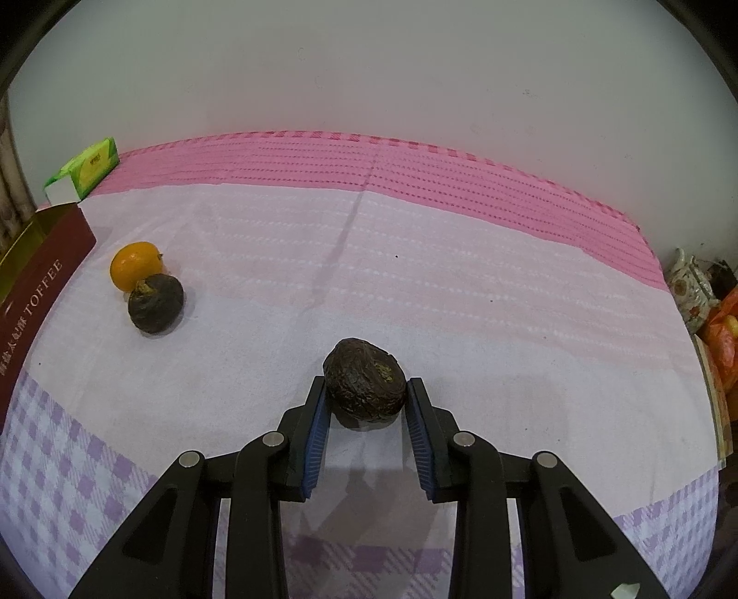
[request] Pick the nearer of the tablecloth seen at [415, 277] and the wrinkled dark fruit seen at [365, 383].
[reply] The wrinkled dark fruit
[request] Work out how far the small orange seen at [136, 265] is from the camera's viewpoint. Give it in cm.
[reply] 13.1 cm
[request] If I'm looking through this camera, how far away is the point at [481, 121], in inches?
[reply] 11.4 in
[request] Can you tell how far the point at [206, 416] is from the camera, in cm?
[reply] 11.5 cm
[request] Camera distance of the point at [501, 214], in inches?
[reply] 9.6 in
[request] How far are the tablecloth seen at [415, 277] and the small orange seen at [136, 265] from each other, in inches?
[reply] 7.1 in
